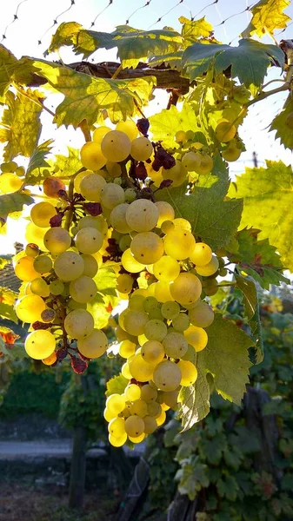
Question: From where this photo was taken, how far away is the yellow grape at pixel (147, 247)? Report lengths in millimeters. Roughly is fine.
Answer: 365 millimeters

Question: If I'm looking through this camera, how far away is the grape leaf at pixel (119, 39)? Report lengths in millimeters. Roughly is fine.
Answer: 464 millimeters

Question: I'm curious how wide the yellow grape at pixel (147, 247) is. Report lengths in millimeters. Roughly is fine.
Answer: 16 millimeters

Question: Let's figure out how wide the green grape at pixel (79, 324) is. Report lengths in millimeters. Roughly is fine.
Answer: 15 millimeters

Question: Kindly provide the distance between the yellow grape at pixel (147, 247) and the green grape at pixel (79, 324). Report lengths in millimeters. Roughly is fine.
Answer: 48 millimeters

